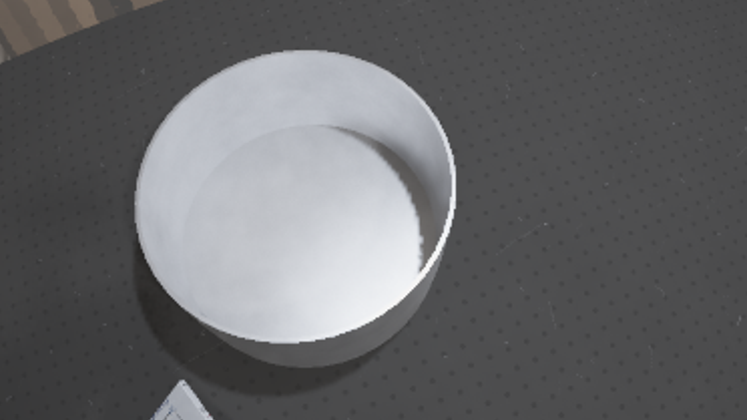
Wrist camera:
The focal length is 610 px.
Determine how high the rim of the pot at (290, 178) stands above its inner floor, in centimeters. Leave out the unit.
8

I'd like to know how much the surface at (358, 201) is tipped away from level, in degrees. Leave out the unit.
0

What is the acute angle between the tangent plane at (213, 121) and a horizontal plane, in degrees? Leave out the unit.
89

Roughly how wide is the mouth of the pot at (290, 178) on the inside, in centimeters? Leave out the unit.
19

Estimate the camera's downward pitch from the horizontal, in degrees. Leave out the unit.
65

